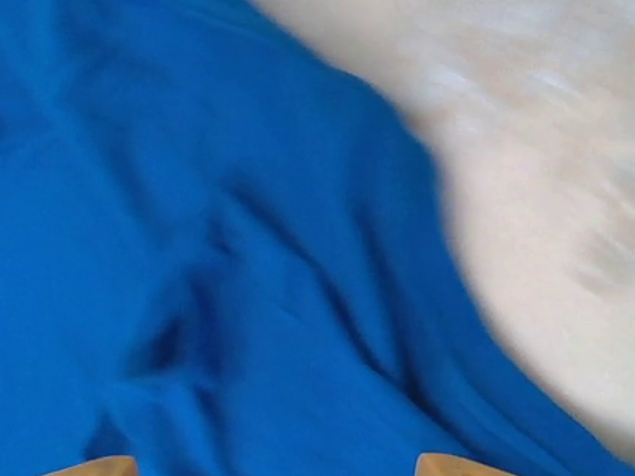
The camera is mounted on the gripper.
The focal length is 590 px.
> Tell me how far it is between pixel (530, 430) and pixel (540, 445). Use centimetres. Reply in plain English.
The distance from pixel (530, 430) to pixel (540, 445) is 0.6 centimeters.
> Camera distance of pixel (400, 64) (centimetres)? Reply in plain English.
The z-distance from the camera to pixel (400, 64) is 22.0 centimeters.
> What's the depth to pixel (15, 278) (centimetres)? Reply in plain English.
Along the camera's viewing axis, pixel (15, 278) is 30.1 centimeters out.
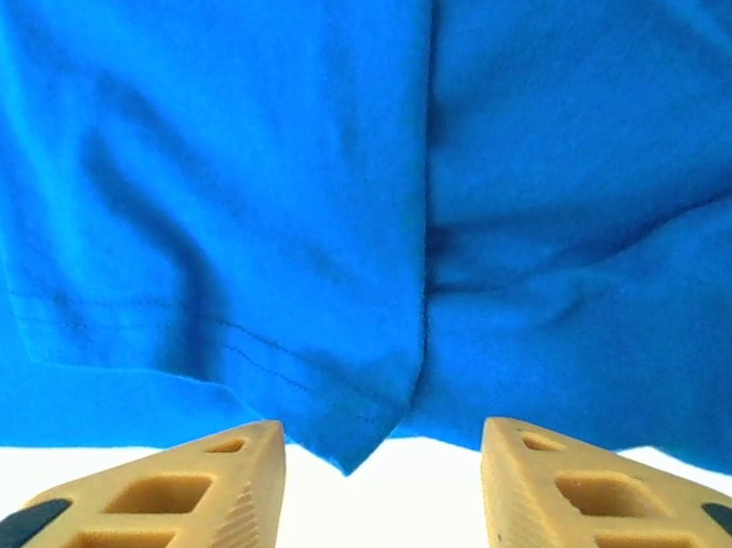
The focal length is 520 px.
> Tell me how far it is between pixel (500, 63) and pixel (383, 486). Use centimetres. Reply in plain English.
The distance from pixel (500, 63) to pixel (383, 486) is 12.5 centimeters.
> Camera distance of pixel (381, 260) (centimetres)? Reply in plain English.
The z-distance from the camera to pixel (381, 260) is 12.7 centimeters.
> What's the depth to pixel (354, 65) (centimetres)? Reply in plain English.
Along the camera's viewing axis, pixel (354, 65) is 12.1 centimeters out.
